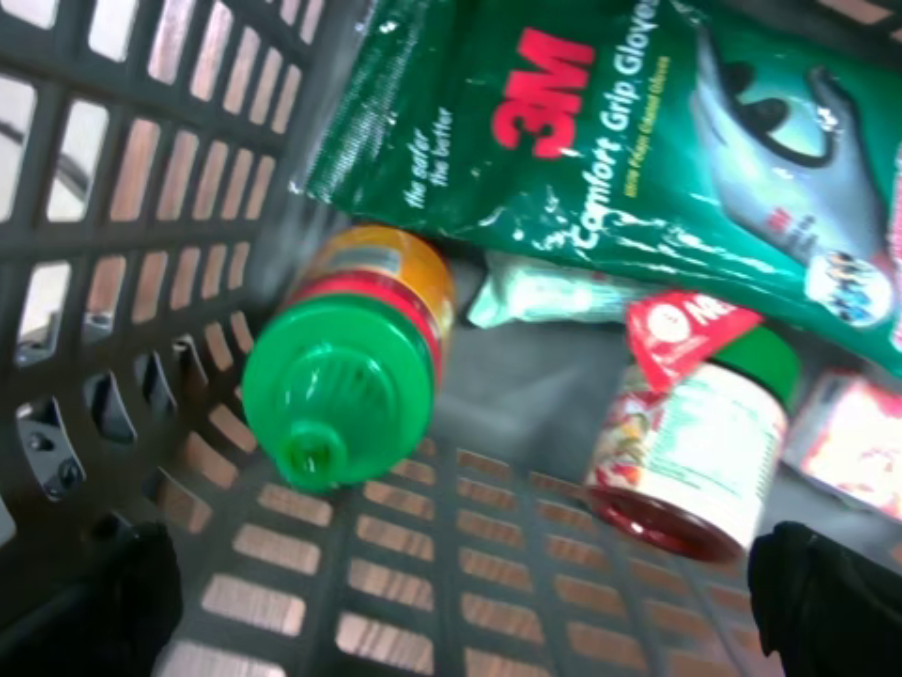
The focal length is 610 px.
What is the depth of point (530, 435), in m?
0.290
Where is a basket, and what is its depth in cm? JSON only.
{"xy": [98, 234], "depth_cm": 14.0}
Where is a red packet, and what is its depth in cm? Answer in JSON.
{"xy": [683, 326], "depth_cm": 21.5}
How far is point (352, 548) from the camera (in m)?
0.184
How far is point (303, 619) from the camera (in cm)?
15.0
